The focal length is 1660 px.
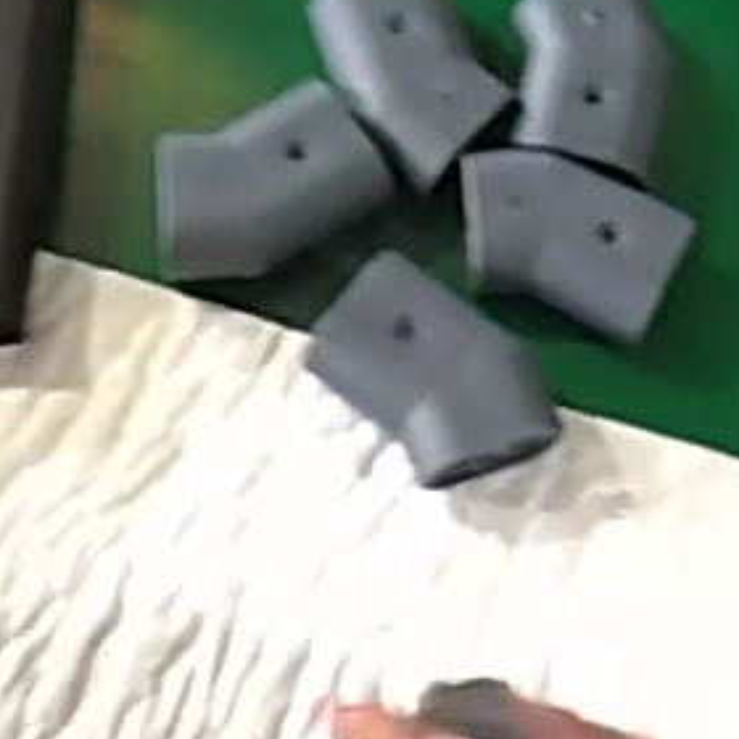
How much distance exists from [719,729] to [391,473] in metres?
0.13

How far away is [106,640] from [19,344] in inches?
4.27

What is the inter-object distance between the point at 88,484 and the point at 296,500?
0.07 metres

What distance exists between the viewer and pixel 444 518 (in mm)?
559

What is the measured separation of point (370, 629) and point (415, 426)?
0.07 metres

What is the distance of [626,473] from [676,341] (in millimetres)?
53

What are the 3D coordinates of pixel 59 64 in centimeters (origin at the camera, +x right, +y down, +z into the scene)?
(-11.7, -11.5, 61.9)

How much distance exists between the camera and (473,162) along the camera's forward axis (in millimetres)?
585

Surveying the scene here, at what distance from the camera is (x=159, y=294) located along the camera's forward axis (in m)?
0.58

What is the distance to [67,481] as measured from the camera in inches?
21.85

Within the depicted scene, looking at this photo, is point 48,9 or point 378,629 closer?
point 378,629

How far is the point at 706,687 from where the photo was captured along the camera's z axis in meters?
0.54

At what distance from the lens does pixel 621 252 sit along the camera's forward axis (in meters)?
0.57

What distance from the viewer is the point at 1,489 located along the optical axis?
554mm

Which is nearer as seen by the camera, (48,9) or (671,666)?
(671,666)

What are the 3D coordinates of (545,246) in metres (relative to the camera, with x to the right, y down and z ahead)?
(0.060, -0.042, 0.569)

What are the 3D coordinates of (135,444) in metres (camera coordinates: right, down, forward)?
(-0.080, 0.026, 0.562)

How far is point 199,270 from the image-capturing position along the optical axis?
1.872ft

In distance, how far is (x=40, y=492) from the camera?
553 mm

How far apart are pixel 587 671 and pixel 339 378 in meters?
0.12
